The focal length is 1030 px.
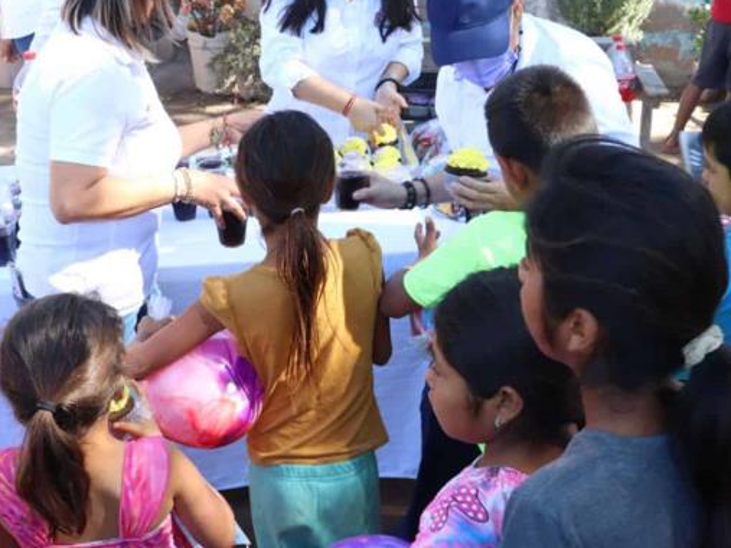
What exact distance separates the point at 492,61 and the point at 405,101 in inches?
29.0

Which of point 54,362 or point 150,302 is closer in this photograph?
point 54,362

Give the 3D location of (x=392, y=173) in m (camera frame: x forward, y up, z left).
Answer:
(3.23, 0.31, -0.09)

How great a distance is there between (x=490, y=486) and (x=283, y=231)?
2.57ft

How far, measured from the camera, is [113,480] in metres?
1.80

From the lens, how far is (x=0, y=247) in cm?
292

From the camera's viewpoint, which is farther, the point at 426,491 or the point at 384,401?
the point at 384,401

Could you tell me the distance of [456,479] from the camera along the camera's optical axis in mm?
1494

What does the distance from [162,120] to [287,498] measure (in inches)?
39.4

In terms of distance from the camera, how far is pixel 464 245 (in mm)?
2042

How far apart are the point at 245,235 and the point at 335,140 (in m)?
0.90

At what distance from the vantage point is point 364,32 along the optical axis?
3.66 metres

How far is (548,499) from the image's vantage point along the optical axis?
1.19 meters

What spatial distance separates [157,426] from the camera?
2.17 metres

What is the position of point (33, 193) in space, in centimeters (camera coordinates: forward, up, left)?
(251, 19, 81)

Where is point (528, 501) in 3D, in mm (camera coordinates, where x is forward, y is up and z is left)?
(1196, -264, -189)

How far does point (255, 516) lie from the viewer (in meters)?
2.30

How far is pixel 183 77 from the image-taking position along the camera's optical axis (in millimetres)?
7719

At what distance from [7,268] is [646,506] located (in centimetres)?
223

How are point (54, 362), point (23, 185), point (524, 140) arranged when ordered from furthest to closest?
1. point (23, 185)
2. point (524, 140)
3. point (54, 362)

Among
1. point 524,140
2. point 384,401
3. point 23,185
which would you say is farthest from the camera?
point 384,401

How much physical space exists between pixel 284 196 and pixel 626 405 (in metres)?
0.95

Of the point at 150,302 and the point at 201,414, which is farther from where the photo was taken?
the point at 150,302
